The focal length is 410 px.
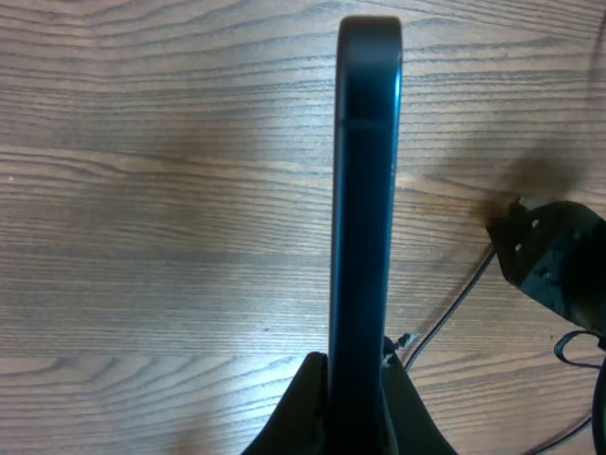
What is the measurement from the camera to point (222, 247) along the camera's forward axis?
0.329 m

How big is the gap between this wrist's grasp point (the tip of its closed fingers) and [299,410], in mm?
29

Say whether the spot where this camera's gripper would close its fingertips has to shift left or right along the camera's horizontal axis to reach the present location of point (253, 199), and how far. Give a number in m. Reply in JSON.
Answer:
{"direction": "left", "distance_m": 0.044}

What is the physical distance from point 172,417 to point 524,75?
0.414 meters

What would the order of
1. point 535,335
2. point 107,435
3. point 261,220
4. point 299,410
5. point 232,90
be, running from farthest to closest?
point 535,335, point 107,435, point 261,220, point 232,90, point 299,410

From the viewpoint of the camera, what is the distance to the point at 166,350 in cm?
34.5

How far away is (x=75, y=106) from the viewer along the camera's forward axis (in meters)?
0.295

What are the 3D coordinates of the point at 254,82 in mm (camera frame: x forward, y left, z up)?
(304, 35, 106)

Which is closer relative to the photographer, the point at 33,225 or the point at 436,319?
the point at 33,225

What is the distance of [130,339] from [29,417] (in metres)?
0.104

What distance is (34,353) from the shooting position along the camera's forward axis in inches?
13.17

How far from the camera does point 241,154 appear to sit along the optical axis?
31.4 centimetres

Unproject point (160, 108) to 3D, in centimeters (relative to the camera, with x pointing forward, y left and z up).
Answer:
(30.1, 10.1, 8.5)

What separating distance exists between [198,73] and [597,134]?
33.7 cm

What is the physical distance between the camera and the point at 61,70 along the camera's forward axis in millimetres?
289

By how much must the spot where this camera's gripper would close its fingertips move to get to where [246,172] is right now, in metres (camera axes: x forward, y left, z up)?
(0.223, 0.049, 0.076)

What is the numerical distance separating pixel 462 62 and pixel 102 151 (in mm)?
279

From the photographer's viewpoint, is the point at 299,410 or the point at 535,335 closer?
the point at 299,410

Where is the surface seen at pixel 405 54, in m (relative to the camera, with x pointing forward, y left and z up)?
(0.309, -0.079, 0.132)

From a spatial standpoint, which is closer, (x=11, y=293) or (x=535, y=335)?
(x=11, y=293)

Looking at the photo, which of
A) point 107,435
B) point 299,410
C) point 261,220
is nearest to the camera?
point 299,410

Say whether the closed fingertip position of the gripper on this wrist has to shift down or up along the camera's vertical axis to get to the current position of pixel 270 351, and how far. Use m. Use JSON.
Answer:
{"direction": "down", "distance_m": 0.073}

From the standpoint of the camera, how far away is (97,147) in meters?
0.303

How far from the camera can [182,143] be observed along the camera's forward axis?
30.8cm

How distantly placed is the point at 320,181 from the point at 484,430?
1.008 ft

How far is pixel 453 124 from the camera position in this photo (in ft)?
1.068

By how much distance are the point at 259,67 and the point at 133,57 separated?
86 mm
